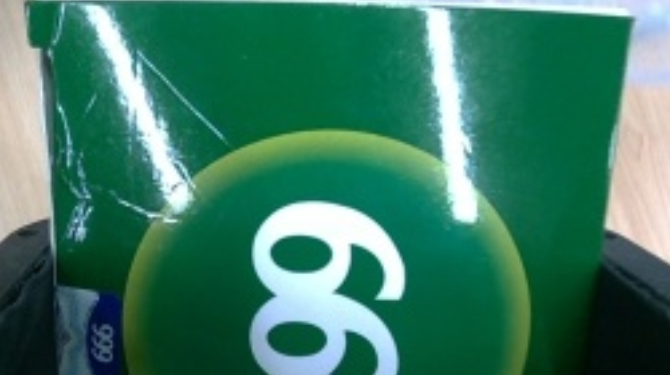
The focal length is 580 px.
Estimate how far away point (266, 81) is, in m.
0.07
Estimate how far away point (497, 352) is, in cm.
8.0
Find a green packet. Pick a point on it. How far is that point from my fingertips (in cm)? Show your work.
Where the fingertips would meet: at (299, 242), depth ≈ 11.2 cm
Green packet: at (330, 162), depth ≈ 7.6 cm
Forward = object depth - fingertip depth = 7.6 - 11.2 = -3.6 cm
Right of the fingertips ≈ 0.1 cm
Down from the fingertips ≈ -1.3 cm
Distance = sqrt(forward^2 + right^2 + down^2) = sqrt((-3.6)^2 + 0.1^2 + (-1.3)^2) = 3.8 cm
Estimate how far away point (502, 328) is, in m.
0.08
